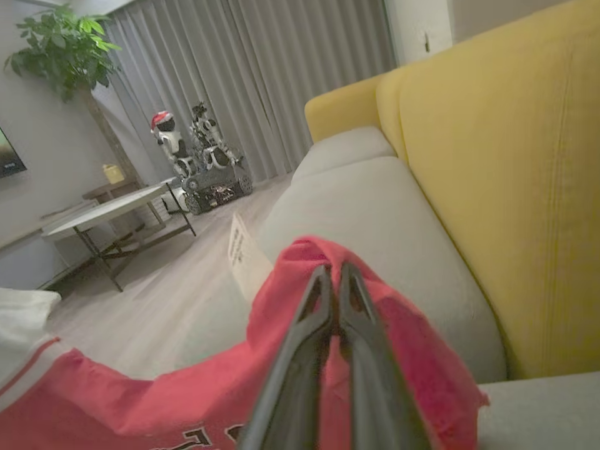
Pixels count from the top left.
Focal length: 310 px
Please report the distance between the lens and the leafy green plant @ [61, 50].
Approximately 2.83 m
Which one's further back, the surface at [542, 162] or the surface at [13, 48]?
The surface at [13, 48]
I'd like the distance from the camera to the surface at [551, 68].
Approximately 0.28 m
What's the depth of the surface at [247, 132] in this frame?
Approximately 3.72 m
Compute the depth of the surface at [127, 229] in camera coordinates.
Approximately 3.21 m
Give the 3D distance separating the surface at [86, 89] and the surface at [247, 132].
Approximately 1.54 m
